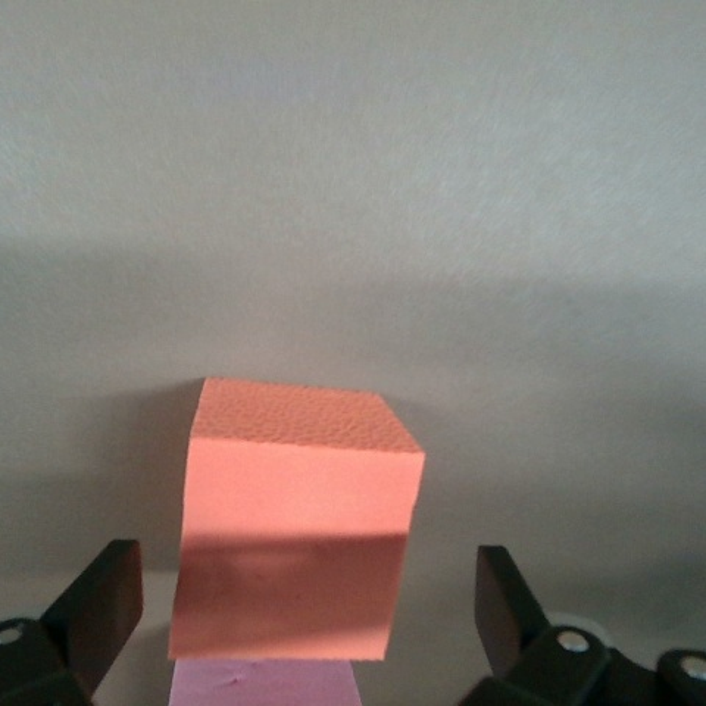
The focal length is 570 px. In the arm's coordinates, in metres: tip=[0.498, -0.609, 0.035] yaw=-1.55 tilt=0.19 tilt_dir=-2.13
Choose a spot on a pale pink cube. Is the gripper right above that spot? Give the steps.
Pale pink cube: pixel (264, 683)
Where the gripper would land: (310, 574)
Error right in the picture ≈ -0.015 m
Error up in the picture ≈ -0.046 m
Picture right, in the arm's axes = (cos(yaw), sin(yaw)) = (cos(-1.55), sin(-1.55)) = (0.021, -1.000)
Picture up, in the arm's axes = (-sin(yaw), cos(yaw)) = (1.000, 0.021)
Move = error right · picture right + error up · picture up = -0.015 · (0.021, -1.000) + (-0.046) · (1.000, 0.021) = (-0.046, 0.014) m
Goal = tip + move = (0.498, -0.609) + (-0.046, 0.014) = (0.452, -0.595) m
Distance to move = √((-0.046)² + 0.014²) = 0.048 m
Lined up (within 0.02 m)? 0.048 ≥ 0.02, so no
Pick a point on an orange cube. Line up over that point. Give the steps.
Orange cube: pixel (296, 514)
Where the gripper would land: (310, 574)
Error right in the picture ≈ -0.004 m
Error up in the picture ≈ 0.029 m
Picture right, in the arm's axes = (cos(yaw), sin(yaw)) = (cos(-1.55), sin(-1.55)) = (0.021, -1.000)
Picture up, in the arm's axes = (-sin(yaw), cos(yaw)) = (1.000, 0.021)
Move = error right · picture right + error up · picture up = -0.004 · (0.021, -1.000) + 0.029 · (1.000, 0.021) = (0.029, 0.005) m
Goal = tip + move = (0.498, -0.609) + (0.029, 0.005) = (0.527, -0.604) m
Distance to move = √(0.029² + 0.005²) = 0.029 m
Lined up already (within 0.02 m)? 0.029 ≥ 0.02, so no
